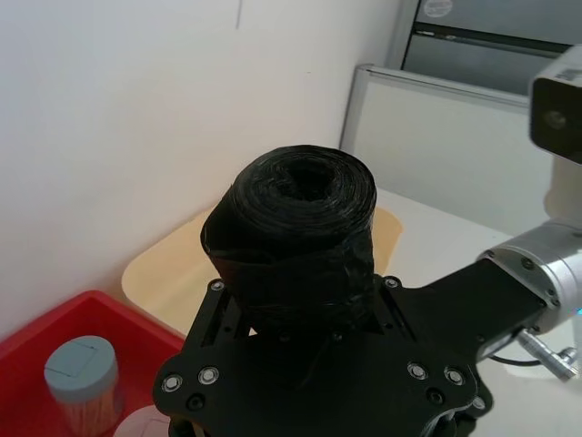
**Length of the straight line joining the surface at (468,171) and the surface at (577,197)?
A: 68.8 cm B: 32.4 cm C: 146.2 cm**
A

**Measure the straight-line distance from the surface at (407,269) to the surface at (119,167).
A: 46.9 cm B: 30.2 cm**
A

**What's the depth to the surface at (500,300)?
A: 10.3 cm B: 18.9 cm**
B

